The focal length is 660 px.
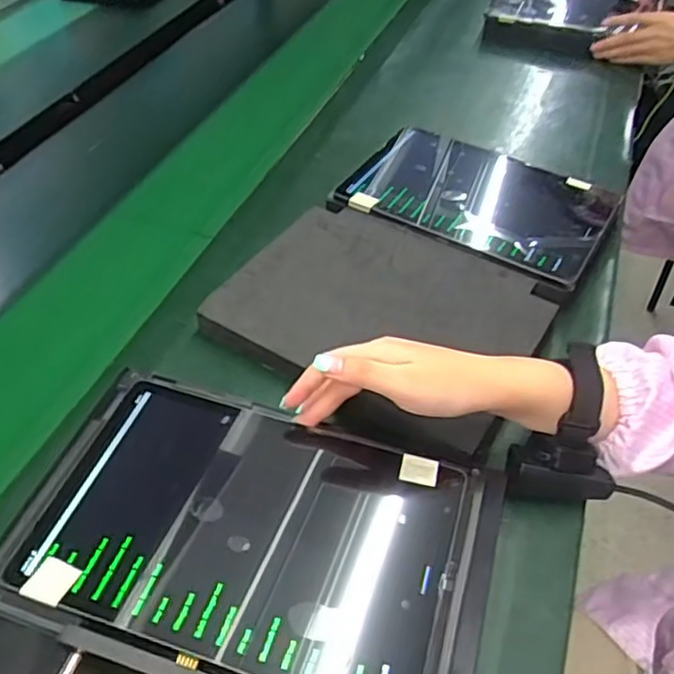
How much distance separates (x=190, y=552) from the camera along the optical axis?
405 mm

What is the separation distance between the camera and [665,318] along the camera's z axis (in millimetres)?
1701

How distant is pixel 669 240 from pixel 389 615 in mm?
1127

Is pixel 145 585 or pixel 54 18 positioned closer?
pixel 145 585

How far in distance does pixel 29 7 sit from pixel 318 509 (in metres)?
1.167

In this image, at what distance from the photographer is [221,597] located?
1.274 ft

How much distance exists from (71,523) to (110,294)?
284 mm

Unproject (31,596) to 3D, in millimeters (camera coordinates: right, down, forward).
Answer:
(-180, 153, 387)

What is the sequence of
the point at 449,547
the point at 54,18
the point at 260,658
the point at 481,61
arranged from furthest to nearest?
1. the point at 54,18
2. the point at 481,61
3. the point at 449,547
4. the point at 260,658

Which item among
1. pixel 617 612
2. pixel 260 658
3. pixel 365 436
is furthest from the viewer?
pixel 617 612

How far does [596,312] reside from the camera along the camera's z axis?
1.994 feet

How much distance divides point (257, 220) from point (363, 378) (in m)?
0.342

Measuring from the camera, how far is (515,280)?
0.612 m

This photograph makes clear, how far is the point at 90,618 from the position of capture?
1.242 ft

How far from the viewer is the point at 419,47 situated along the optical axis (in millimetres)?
1105

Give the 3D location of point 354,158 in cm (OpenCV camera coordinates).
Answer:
(2.2, -22.5, 82.4)

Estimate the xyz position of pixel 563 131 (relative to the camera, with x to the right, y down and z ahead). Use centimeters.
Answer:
(31.2, -28.3, 90.4)

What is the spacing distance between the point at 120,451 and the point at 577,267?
43.9cm

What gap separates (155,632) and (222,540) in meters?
0.065

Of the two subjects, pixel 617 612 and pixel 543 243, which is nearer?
pixel 617 612

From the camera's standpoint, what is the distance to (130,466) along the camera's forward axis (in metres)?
0.448

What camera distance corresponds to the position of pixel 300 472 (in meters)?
0.445

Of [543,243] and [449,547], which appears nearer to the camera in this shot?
[449,547]
